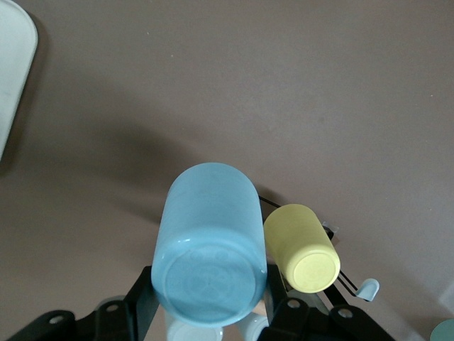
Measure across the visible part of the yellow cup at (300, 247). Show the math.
True size: about 10.3 cm
Edge pixels: (276, 209), (326, 288)
Size in pixels = sqrt((326 - 276)^2 + (288 - 209)^2) = 93 px
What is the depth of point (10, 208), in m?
0.38
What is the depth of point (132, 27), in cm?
33.9
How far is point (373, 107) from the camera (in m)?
0.41
